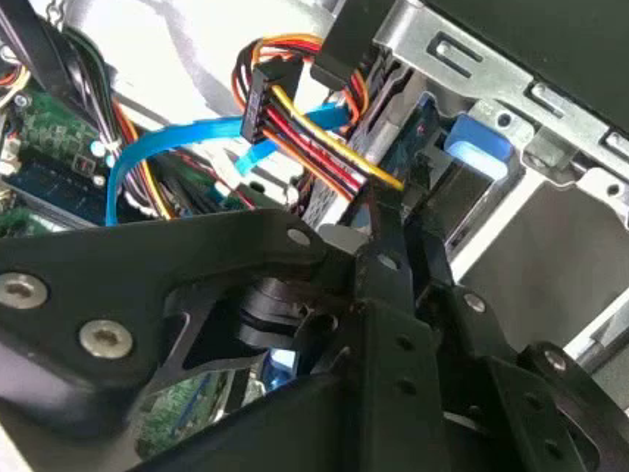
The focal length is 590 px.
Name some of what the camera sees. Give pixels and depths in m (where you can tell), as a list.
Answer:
- black connector (257, 91): 0.154 m
- silver metal drive cage (548, 130)
- green circuit board (50, 146): 0.320 m
- light-blue flat data cable (184, 134)
- black case wall (592, 12): 0.113 m

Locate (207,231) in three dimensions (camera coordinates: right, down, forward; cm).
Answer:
(-1.8, -0.1, 10.2)

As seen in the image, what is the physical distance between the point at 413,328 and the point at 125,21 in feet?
0.86

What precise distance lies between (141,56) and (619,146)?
249 mm

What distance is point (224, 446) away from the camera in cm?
6.8

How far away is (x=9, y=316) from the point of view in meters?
0.07

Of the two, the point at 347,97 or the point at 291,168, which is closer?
the point at 347,97

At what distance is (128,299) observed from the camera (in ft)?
0.26

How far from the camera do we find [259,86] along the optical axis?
0.15 meters

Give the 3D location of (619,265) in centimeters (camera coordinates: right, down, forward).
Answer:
(9.2, 0.9, 16.9)

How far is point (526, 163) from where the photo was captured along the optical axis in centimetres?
15.0

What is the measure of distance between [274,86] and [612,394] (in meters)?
0.13

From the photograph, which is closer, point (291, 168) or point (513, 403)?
point (513, 403)

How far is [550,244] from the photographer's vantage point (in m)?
0.24

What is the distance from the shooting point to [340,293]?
0.11 metres

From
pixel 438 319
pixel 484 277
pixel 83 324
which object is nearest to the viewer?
pixel 83 324

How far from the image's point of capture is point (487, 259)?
11.56 inches
